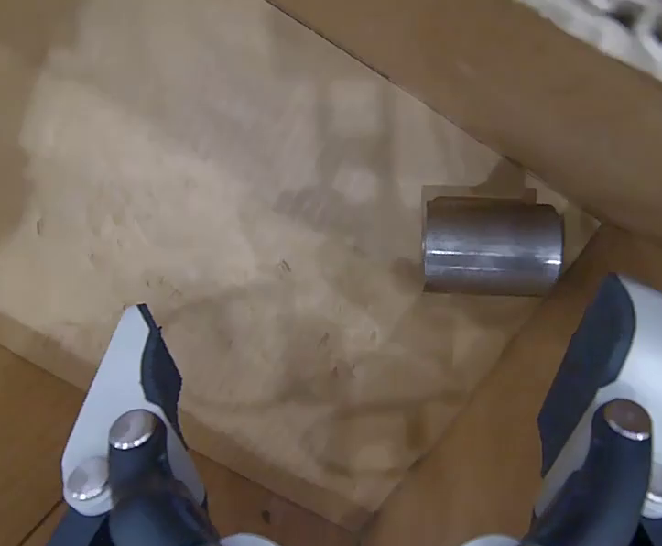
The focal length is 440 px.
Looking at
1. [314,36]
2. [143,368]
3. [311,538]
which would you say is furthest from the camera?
[311,538]

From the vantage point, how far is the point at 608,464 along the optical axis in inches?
2.54

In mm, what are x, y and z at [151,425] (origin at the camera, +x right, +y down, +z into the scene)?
(-33, 29, 87)

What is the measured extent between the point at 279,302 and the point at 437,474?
112 millimetres

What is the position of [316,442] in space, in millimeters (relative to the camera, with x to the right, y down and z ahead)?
(-9, 92, 243)

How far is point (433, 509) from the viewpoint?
0.197 metres

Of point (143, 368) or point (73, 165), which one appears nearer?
point (143, 368)

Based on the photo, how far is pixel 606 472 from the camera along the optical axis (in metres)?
0.064

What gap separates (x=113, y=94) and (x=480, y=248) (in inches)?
6.91

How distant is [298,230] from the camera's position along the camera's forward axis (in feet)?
0.690

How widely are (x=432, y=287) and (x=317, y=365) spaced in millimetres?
83

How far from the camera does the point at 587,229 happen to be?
7.19 inches

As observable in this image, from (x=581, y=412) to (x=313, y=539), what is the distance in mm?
208

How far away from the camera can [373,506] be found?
250 millimetres

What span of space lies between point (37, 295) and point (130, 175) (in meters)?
0.085

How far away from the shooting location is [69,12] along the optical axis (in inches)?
7.85

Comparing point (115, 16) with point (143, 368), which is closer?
point (143, 368)

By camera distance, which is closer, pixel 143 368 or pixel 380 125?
pixel 143 368

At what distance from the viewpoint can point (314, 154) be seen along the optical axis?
0.651ft

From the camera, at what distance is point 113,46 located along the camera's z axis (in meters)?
0.200

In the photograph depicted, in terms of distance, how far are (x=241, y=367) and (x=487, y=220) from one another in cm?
14.6

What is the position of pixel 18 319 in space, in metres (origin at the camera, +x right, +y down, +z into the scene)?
(-0.165, 0.025, 0.250)

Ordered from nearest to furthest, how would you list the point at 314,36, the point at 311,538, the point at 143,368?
the point at 143,368 < the point at 314,36 < the point at 311,538
